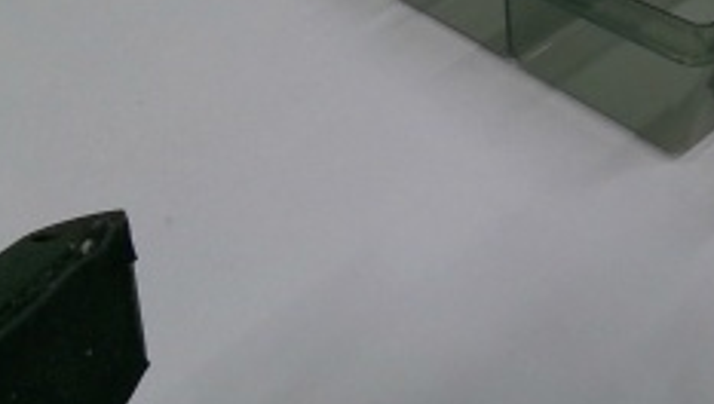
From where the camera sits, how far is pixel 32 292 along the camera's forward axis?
0.073m

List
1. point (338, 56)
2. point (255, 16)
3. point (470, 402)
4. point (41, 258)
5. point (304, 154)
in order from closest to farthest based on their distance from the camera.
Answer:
point (41, 258), point (470, 402), point (304, 154), point (338, 56), point (255, 16)

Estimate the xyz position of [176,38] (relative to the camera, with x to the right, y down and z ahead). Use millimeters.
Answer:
(-68, -62, 263)

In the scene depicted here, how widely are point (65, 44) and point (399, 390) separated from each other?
0.688ft

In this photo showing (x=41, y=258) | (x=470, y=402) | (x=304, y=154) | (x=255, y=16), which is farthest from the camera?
(x=255, y=16)

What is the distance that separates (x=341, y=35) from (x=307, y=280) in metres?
0.107

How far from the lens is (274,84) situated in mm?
231

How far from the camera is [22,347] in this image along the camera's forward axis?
0.229 ft

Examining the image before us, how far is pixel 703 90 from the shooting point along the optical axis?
15.5cm

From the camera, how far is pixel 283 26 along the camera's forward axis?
0.833ft

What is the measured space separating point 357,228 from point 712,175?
94 mm

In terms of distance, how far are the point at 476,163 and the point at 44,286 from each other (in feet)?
0.431

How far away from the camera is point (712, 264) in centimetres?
14.7

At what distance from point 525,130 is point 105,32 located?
178 millimetres

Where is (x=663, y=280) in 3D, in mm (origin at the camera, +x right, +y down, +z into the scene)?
(71, 18, 148)

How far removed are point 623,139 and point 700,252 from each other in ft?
0.139

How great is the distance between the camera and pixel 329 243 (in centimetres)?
17.8

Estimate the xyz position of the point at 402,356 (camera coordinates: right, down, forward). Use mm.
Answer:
(11, 35, 150)

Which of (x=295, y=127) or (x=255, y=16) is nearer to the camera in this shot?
(x=295, y=127)

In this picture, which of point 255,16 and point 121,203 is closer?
point 121,203

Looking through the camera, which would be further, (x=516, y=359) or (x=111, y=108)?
(x=111, y=108)

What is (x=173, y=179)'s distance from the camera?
20.9 cm

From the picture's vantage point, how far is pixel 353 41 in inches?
9.38
